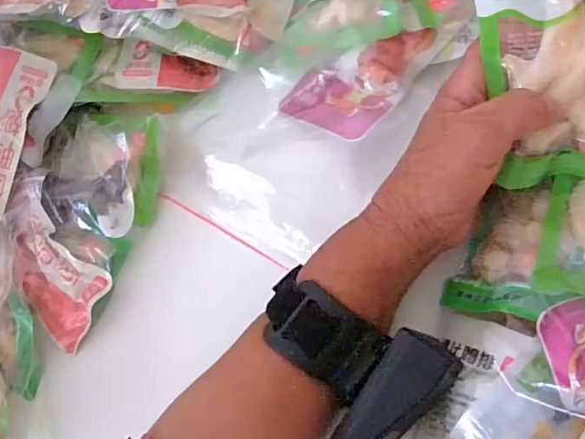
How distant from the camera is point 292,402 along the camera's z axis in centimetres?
24.1

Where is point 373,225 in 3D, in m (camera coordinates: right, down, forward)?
(0.039, 0.003, 0.253)

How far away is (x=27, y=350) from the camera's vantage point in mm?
336

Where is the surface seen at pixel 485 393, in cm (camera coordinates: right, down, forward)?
(8.6, 7.8, 21.7)

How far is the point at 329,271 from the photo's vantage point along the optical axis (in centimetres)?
25.0

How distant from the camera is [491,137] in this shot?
0.23m

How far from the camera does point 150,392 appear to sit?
0.34 metres

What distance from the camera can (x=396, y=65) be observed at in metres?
0.33

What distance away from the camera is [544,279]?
0.22m

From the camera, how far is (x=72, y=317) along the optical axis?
13.60 inches

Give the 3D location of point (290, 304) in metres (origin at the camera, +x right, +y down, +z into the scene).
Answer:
(-0.001, 0.040, 0.249)

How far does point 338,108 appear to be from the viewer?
1.094 ft
